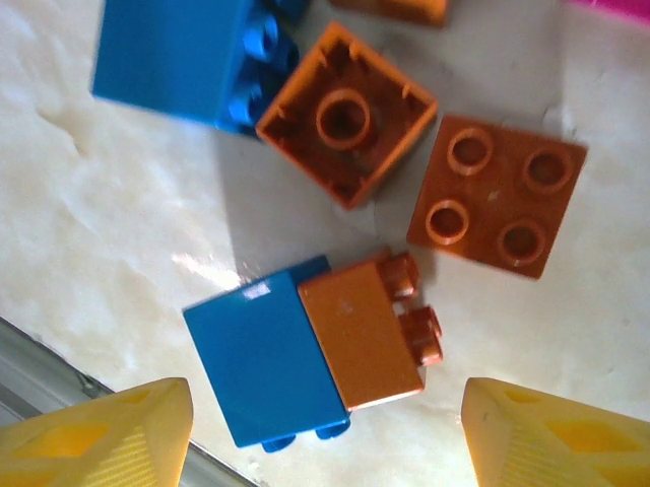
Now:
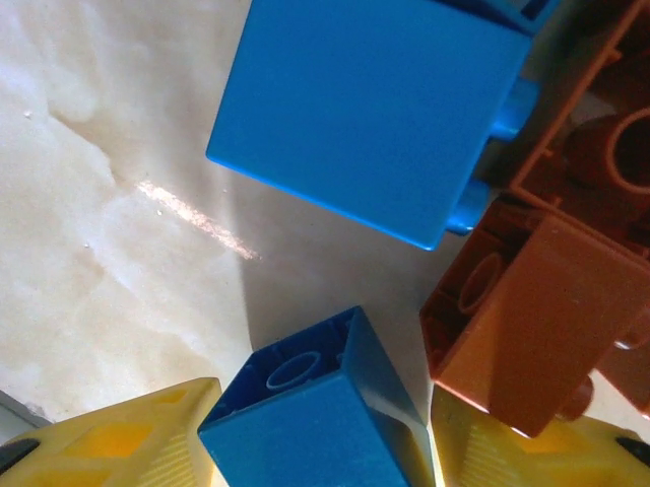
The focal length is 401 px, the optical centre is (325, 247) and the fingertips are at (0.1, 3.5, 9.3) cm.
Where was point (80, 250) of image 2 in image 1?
[59, 207]
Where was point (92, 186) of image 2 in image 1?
[64, 158]
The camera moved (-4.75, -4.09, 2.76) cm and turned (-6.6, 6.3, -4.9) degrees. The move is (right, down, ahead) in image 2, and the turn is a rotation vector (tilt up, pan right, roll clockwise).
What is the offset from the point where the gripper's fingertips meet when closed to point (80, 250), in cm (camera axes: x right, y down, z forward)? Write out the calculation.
In image 1: (59, 207)
Lens distortion: small
Corrected for the turn = (59, 207) rotated by (6.6, -6.3, 4.9) degrees = (-10, 127)
Disparity in y = 127 − 250 = -123 px
Pixels from centre = 127 − 247 = -120 px
Depth = (focal length × move down − pixels from centre × move ahead) ÷ disparity = (401 × (-4.09) − (-120) × 2.76) ÷ (-123) = (-1640.09 − (-331.2)) ÷ (-123) = -1308.89 ÷ (-123) = 10.6 cm
Right of the camera = (x − centre x) × depth ÷ focal length = (80 − 325) × 10.6 ÷ 401 = -6.5 cm
Down from the camera = (y − centre y) × depth ÷ focal length = (250 − 247) × 10.6 ÷ 401 = 0.1 cm
Offset = (right, down, depth) − fingertips = (-6.5, 0.1, 10.6) − (0.1, 3.5, 9.3) = (-6.6, -3.4, 1.3) cm
Between the fingers? no
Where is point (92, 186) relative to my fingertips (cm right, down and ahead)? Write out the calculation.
In image 1: (64, 158)
Lens distortion: small
Corrected for the turn = (64, 158) rotated by (6.6, -6.3, 4.9) degrees = (-4, 71)
Disparity in y = 71 − 186 = -115 px
Pixels from centre = 71 − 247 = -176 px
Depth = (focal length × move down − pixels from centre × move ahead) ÷ disparity = (401 × (-4.09) − (-176) × 2.76) ÷ (-115) = (-1640.09 − (-485.76)) ÷ (-115) = -1154.33 ÷ (-115) = 10.0 cm
Right of the camera = (x − centre x) × depth ÷ focal length = (92 − 325) × 10.0 ÷ 401 = -5.8 cm
Down from the camera = (y − centre y) × depth ÷ focal length = (186 − 247) × 10.0 ÷ 401 = -1.5 cm
Offset = (right, down, depth) − fingertips = (-5.8, -1.5, 10.0) − (0.1, 3.5, 9.3) = (-5.9, -5.0, 0.7) cm
Between the fingers? no
